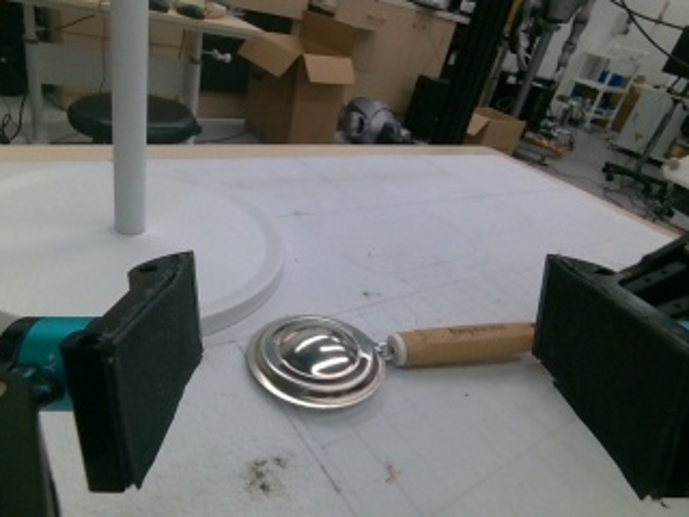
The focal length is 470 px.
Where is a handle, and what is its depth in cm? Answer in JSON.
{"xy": [463, 343], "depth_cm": 26.9}
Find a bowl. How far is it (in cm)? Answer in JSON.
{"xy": [315, 360], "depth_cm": 25.3}
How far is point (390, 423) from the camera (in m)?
0.231
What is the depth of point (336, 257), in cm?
36.1
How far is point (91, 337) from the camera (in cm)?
6.5
